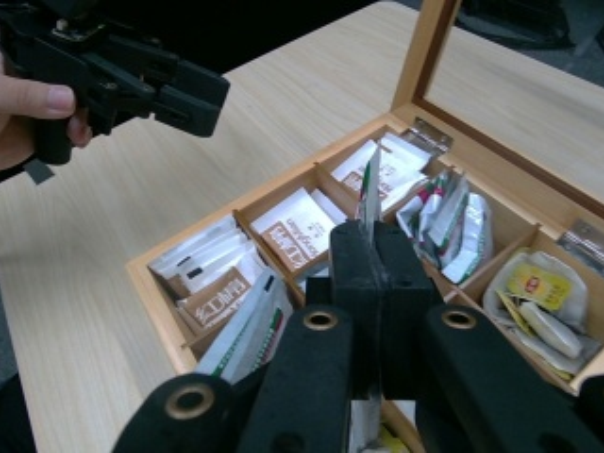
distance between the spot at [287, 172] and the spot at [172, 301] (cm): 12
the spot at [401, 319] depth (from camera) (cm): 8
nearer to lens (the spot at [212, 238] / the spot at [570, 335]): spot at [570, 335]
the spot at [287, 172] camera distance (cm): 30
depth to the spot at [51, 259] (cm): 39
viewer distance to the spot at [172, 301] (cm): 29
